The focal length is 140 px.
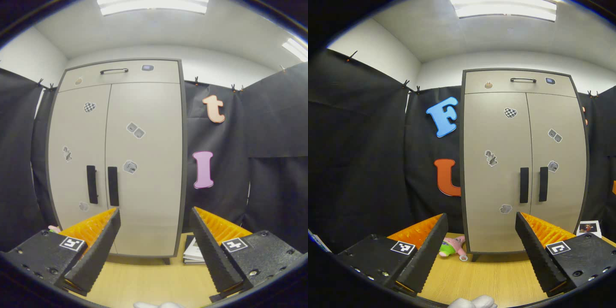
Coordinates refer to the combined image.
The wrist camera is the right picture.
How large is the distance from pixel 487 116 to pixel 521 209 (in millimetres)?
411

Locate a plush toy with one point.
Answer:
[453, 247]

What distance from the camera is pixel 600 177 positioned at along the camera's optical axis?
1.825 ft

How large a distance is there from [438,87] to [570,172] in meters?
1.13

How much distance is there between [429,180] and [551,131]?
85.4 cm

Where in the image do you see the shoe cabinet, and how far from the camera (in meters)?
(524,162), 0.441 meters

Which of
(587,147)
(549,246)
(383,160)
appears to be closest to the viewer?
(549,246)

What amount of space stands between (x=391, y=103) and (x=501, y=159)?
3.007 ft

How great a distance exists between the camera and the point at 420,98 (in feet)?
3.40

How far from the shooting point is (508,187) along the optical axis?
447 millimetres

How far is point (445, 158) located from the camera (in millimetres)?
963

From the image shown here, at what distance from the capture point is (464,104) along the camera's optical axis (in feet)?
1.63

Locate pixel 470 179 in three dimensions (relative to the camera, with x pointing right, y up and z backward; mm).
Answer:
(28, -104, -475)

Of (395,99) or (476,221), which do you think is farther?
(395,99)

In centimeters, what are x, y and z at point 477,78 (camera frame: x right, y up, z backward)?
(5.2, 36.2, -49.5)

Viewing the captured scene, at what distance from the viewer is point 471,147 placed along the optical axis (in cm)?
47.9

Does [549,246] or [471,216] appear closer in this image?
[549,246]

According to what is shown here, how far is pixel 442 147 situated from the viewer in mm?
972

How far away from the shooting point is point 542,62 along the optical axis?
108.6cm

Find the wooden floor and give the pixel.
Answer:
[490, 280]
